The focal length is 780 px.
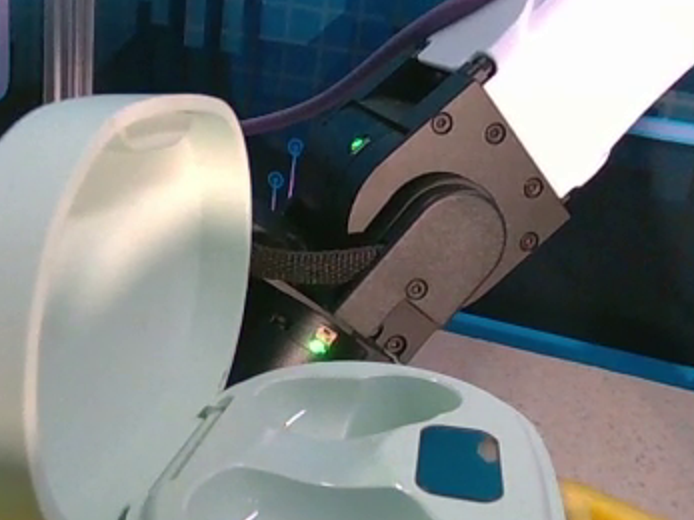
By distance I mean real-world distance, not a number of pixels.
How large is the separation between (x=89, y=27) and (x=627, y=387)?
657 millimetres

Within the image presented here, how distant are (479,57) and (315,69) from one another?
574 millimetres

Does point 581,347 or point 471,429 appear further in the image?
point 581,347

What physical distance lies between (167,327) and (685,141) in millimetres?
689

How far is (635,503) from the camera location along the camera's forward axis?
505 millimetres

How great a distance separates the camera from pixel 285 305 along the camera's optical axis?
24.1 centimetres

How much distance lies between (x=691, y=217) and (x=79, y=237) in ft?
2.361

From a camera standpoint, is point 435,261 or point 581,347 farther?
point 581,347

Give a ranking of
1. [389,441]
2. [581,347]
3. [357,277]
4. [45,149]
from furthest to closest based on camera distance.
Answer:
[581,347], [357,277], [389,441], [45,149]

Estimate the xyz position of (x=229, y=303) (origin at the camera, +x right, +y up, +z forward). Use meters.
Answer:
(-0.015, -0.006, 0.101)

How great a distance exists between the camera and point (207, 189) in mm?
96

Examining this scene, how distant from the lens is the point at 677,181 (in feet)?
2.304

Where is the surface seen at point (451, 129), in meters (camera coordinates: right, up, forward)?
(0.030, 0.037, 0.222)

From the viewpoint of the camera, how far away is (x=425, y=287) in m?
0.225

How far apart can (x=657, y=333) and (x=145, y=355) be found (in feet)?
2.411

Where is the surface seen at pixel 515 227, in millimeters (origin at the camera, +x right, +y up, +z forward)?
(51, 10, 237)

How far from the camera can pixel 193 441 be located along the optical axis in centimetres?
7.9

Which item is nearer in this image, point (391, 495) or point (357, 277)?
point (391, 495)

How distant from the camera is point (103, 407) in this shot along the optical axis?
7.6cm

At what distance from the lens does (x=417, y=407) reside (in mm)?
94

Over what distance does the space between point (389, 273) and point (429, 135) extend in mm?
41

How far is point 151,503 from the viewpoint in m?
0.068

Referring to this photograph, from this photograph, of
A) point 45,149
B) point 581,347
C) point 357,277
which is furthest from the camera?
point 581,347
